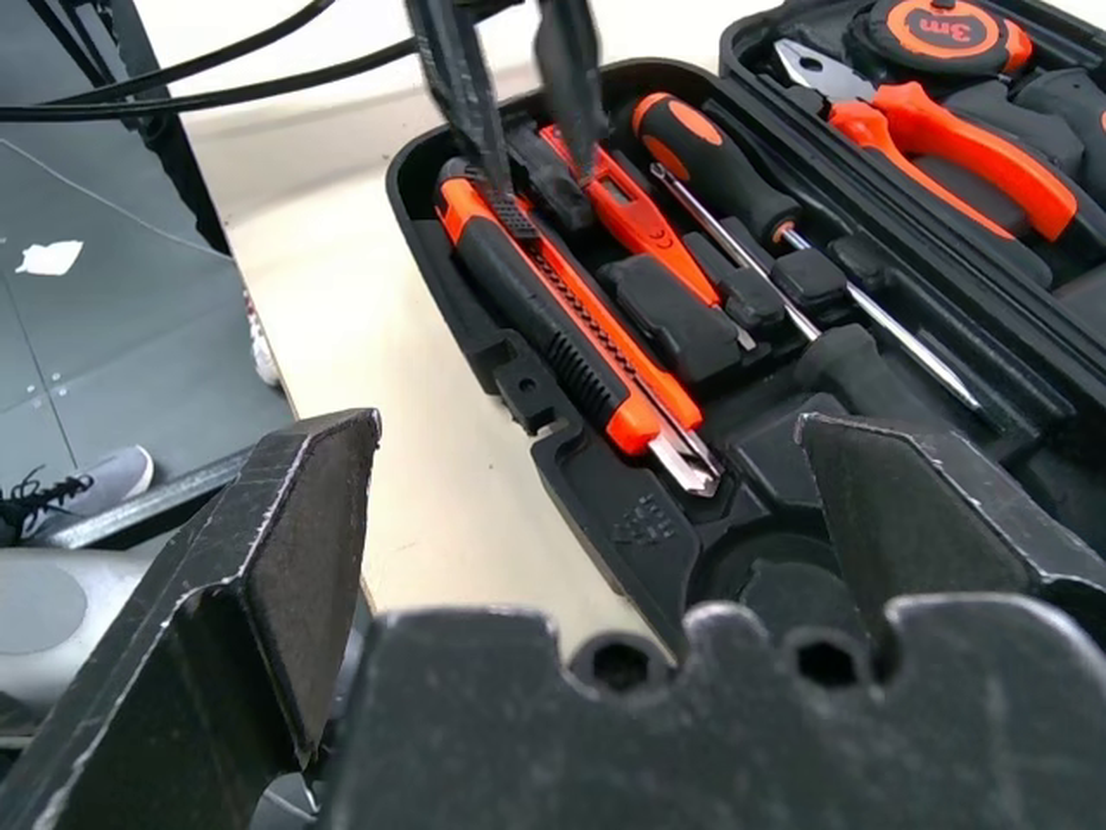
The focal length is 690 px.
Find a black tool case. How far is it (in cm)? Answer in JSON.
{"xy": [754, 545], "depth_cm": 17.9}
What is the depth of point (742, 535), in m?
0.180
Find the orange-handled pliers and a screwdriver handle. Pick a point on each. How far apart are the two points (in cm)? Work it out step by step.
Orange-handled pliers: pixel (896, 121), depth ≈ 25.8 cm
Screwdriver handle: pixel (674, 130), depth ≈ 25.9 cm
Offset in the image plane ≈ 8.4 cm
Depth offset = 25.9 - 25.8 = 0.1 cm
Total distance = sqrt(offset in the image plane^2 + depth offset^2) = sqrt(8.4^2 + 0.1^2) = 8.4 cm
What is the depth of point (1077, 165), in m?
0.241
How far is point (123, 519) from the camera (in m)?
0.863
